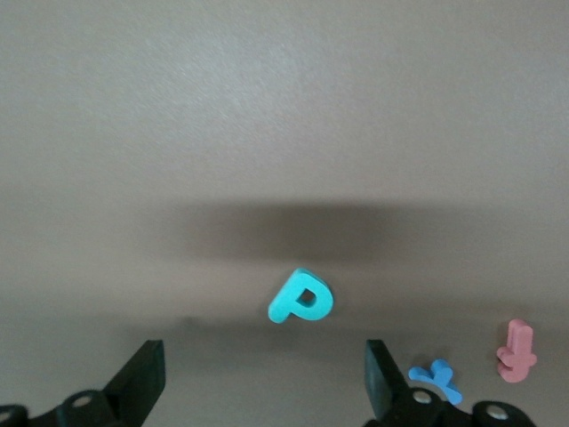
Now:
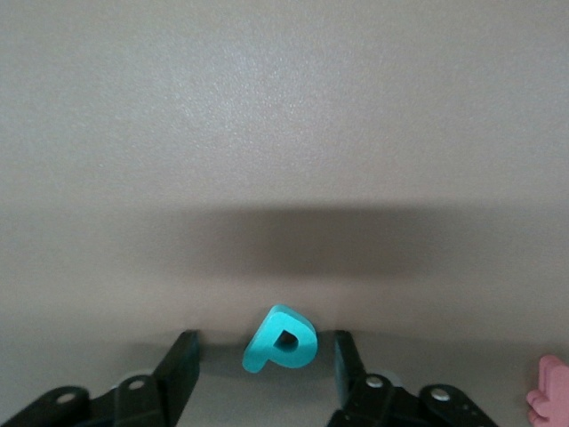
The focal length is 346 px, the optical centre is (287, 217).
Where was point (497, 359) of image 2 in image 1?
[476, 321]
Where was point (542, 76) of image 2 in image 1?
[529, 90]
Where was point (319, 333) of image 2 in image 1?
[334, 292]
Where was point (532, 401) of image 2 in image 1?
[500, 355]
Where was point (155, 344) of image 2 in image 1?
[193, 297]
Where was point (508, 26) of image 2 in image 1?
[504, 47]
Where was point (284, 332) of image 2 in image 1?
[305, 290]
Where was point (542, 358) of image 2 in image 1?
[511, 321]
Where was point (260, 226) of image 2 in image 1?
[289, 201]
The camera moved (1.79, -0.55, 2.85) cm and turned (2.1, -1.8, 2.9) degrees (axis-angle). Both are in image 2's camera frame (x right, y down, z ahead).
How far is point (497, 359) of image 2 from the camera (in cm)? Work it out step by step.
In image 1: (476, 321)
Lens distortion: small
Corrected for the turn = (476, 321) rotated by (-2.1, 1.8, -2.9) degrees = (498, 327)
Shift in y = 327 - 359 = -32 px
Pixels from centre = 327 - 217 = 110 px
Depth = (focal length × move down - pixels from centre × move ahead) / shift = (346 × (-0.55) - 110 × 2.85) / (-32) = (-190.3 - 313.5) / (-32) = -503.8 / (-32) = 15.7 cm
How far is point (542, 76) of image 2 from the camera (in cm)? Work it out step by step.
In image 1: (529, 90)
Lens distortion: small
Corrected for the turn = (529, 90) rotated by (-2.1, 1.8, -2.9) degrees = (536, 89)
Shift in y = 89 - 76 = 13 px
Pixels from centre = 89 - 217 = -128 px
Depth = (focal length × move down - pixels from centre × move ahead) / shift = (346 × (-0.55) - (-128) × 2.85) / 13 = (-190.3 - (-364.8)) / 13 = 174.5 / 13 = 13.4 cm
